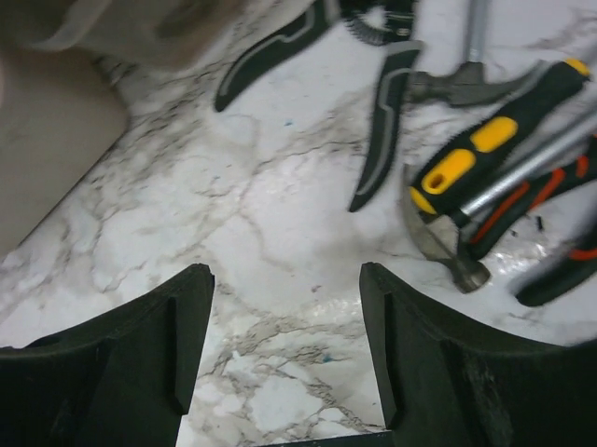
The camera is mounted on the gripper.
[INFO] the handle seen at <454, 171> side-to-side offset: Right by 8.6 cm
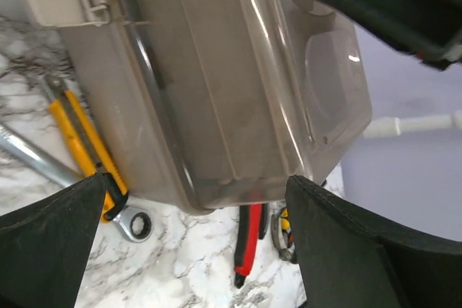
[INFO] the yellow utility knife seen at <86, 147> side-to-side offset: Left by 10.9 cm
